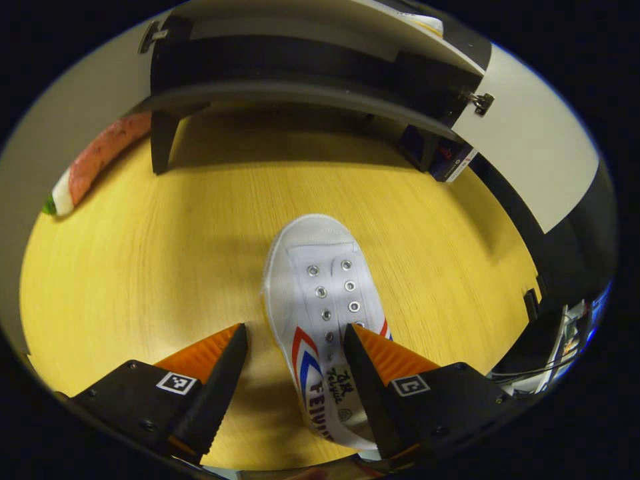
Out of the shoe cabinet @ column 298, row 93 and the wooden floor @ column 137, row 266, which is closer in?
The wooden floor.
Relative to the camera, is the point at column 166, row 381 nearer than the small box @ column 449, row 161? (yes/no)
Yes.
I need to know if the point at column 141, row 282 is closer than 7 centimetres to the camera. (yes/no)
No.
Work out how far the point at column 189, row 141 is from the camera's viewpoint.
Roughly 28 centimetres.
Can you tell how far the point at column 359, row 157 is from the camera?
Roughly 35 centimetres.
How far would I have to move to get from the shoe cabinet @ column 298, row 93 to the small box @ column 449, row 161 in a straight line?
Roughly 33 centimetres.
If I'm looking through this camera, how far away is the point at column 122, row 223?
Roughly 17 centimetres.
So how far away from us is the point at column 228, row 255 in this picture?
Roughly 19 centimetres.
